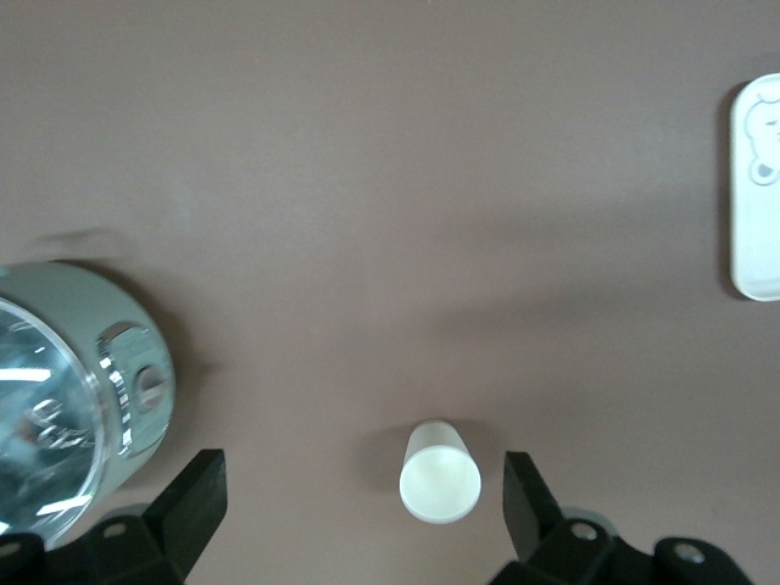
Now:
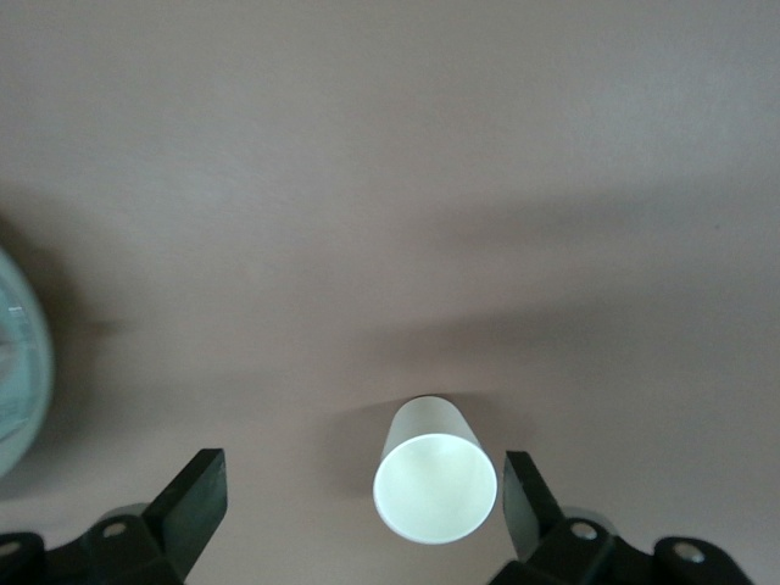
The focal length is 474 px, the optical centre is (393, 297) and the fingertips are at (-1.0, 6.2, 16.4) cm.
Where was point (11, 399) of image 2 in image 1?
[159, 421]
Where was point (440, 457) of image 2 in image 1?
[442, 465]
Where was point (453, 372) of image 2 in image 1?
[454, 403]
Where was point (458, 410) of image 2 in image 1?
[456, 431]
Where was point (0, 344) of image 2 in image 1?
[158, 384]
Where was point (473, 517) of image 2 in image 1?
[464, 506]
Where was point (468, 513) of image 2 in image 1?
[461, 503]
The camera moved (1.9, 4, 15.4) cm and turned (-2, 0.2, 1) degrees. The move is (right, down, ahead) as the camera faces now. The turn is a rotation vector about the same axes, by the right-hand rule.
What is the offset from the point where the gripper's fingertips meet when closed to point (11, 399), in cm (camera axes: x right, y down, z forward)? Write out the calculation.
Same point in image 1: (159, 421)
Lens distortion: small
Corrected for the turn = (159, 421) rotated by (2, -0.2, -1) degrees = (161, 408)
Disparity in x = 161 - 11 = 150 px
Pixels from centre = 161 - 393 = -232 px
Depth = (focal length * move right - pixels from centre * move ahead) / disparity = (474 * 1.9 - (-232) * 15.4) / 150 = (900.6 - (-3572.8)) / 150 = 4473.4 / 150 = 29.8 cm
Right of the camera ≈ -24.3 cm
Down from the camera ≈ 6.4 cm
Offset = (right, down, depth) - fingertips = (-24.3, 6.4, 29.8) - (-1.0, 6.2, 16.4) = (-23.3, 0.2, 13.4) cm
Between the fingers? no
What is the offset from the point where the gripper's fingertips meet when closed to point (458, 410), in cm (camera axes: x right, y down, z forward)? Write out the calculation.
Same point in image 1: (456, 431)
Lens distortion: small
Corrected for the turn = (456, 431) rotated by (2, -0.2, -1) degrees = (456, 412)
Disparity in x = 456 - 458 = -2 px, too small to triangulate
Depth by eye ≈ 36.2 cm
Right of the camera = (x - centre x) * depth / focal length = (458 - 393) * 36.2 / 474 = 5.0 cm
Down from the camera = (y - centre y) * depth / focal length = (410 - 297) * 36.2 / 474 = 8.6 cm
Offset = (right, down, depth) - fingertips = (5.0, 8.6, 36.2) - (-1.0, 6.2, 16.4) = (6.0, 2.4, 19.8) cm
Between the fingers? no
